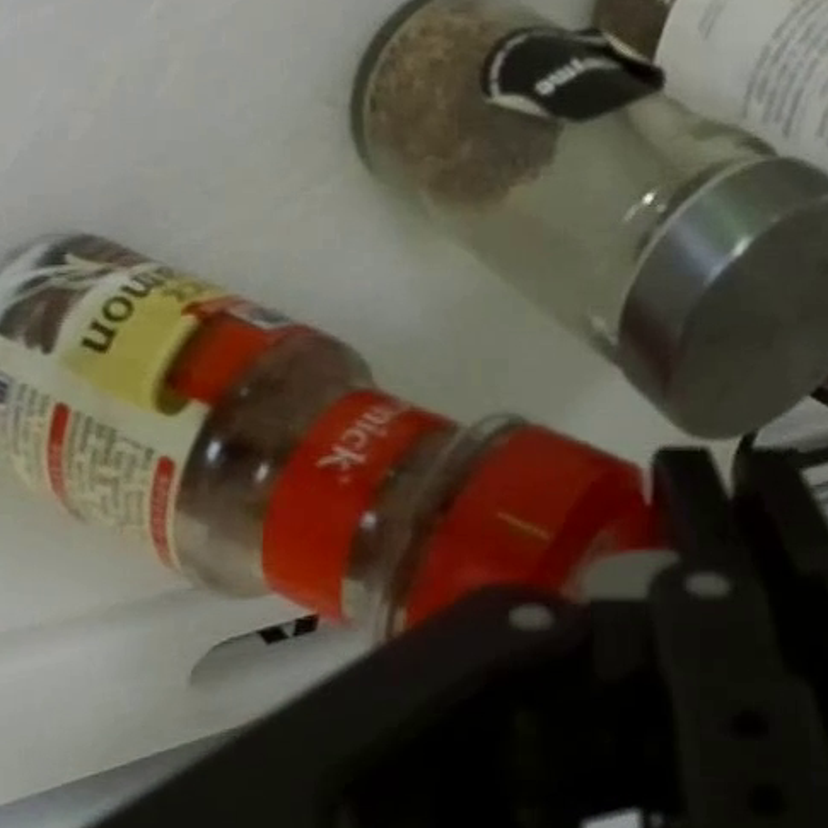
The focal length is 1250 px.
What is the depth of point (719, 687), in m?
0.102
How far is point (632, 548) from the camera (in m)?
0.163
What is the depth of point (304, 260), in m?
0.252
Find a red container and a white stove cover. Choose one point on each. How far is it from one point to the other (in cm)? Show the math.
Red container: at (268, 439), depth ~ 18.3 cm
White stove cover: at (70, 41), depth ~ 19.9 cm
Difference in the image plane ~ 7.2 cm
Depth difference = 19.9 - 18.3 = 1.6 cm
Straight-line distance = sqrt(difference in the image plane**2 + depth difference**2) = sqrt(7.2**2 + 1.6**2) = 7.4 cm
